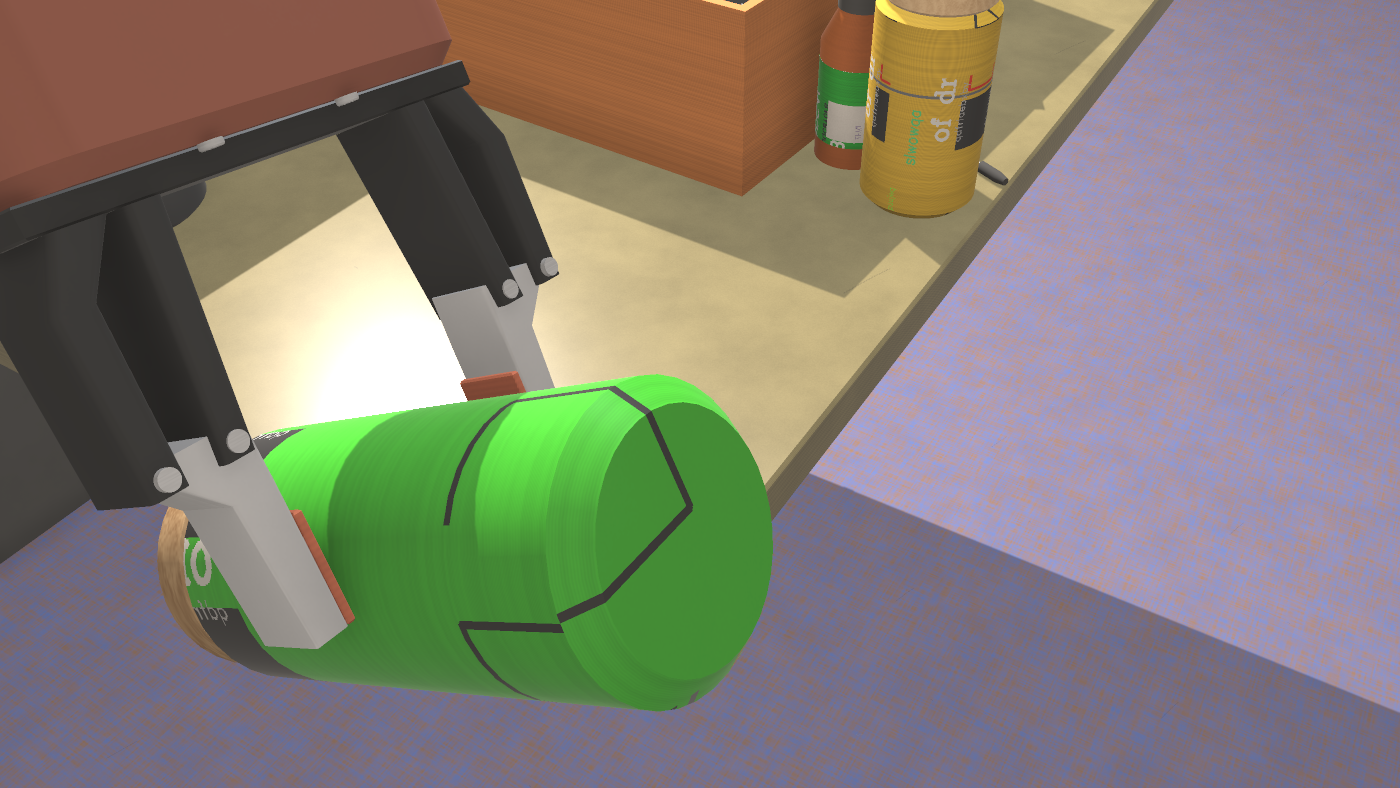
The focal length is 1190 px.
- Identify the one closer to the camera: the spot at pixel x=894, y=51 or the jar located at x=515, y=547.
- the jar located at x=515, y=547
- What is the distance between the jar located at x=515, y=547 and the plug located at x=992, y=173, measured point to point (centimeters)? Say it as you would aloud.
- sixty-one centimetres
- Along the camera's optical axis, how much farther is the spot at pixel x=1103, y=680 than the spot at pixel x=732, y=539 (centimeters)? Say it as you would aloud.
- one hundred ten centimetres
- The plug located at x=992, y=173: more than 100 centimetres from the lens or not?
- nope
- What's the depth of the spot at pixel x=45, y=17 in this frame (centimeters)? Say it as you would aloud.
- twenty centimetres
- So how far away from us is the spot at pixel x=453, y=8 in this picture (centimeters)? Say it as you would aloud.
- eighty-one centimetres
